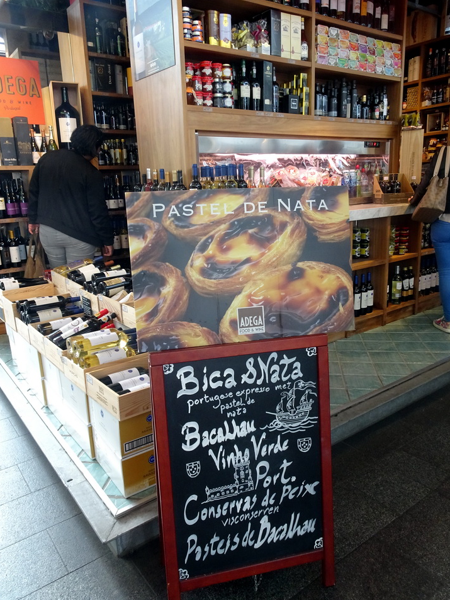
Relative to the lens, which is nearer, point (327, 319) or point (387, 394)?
point (327, 319)

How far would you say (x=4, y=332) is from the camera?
14.7ft

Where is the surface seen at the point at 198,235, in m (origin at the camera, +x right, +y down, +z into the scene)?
(-0.08, -0.20, 1.37)

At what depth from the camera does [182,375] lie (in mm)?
1400

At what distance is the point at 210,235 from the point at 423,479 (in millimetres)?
1735

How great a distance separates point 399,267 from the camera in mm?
4338

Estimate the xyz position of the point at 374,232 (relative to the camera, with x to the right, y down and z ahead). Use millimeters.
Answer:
(1369, -616, 4091)

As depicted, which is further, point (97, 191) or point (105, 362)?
point (97, 191)

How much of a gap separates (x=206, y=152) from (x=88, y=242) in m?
1.28

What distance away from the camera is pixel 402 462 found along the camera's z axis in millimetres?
2389

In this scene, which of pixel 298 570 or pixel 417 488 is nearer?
pixel 298 570

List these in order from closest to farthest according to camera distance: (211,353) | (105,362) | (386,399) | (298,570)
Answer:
(211,353) < (298,570) < (105,362) < (386,399)

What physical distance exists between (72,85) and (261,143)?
208cm

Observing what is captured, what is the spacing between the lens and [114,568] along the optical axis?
177 centimetres

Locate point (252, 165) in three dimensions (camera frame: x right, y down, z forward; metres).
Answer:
(0.24, -1.20, 4.00)

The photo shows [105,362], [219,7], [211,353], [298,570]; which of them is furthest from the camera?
[219,7]

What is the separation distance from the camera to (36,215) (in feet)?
12.8

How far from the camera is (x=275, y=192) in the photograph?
143 centimetres

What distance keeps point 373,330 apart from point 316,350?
278cm

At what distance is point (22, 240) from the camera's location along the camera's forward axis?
180 inches

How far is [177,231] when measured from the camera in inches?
53.0

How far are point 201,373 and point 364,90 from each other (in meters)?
4.45

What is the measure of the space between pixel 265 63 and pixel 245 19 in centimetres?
49
